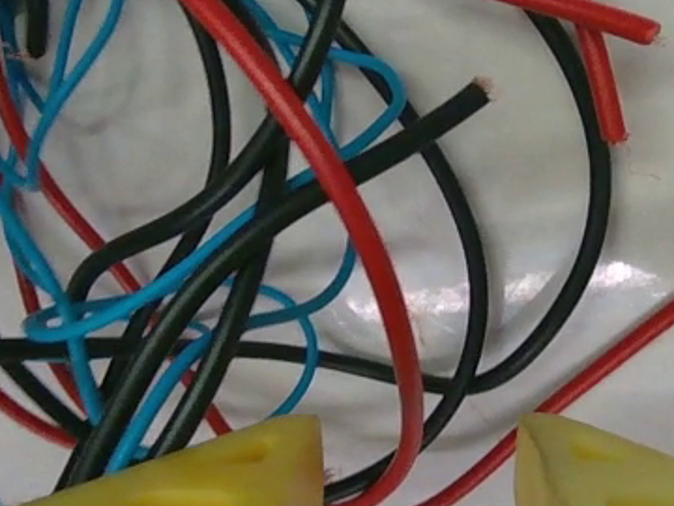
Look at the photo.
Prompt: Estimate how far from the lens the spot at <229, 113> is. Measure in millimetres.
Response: 129mm.

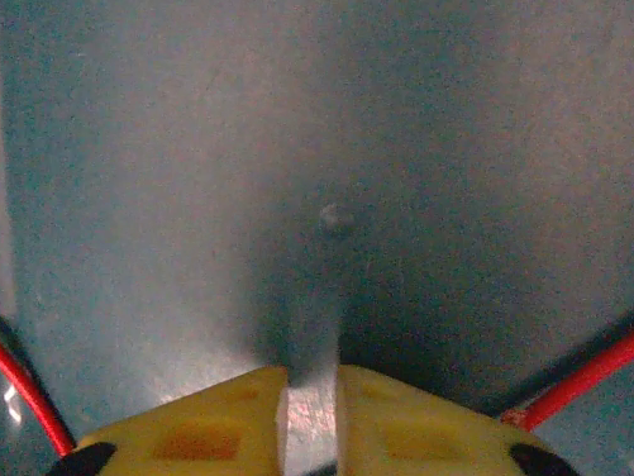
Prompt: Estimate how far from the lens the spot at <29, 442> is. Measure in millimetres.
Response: 112mm.

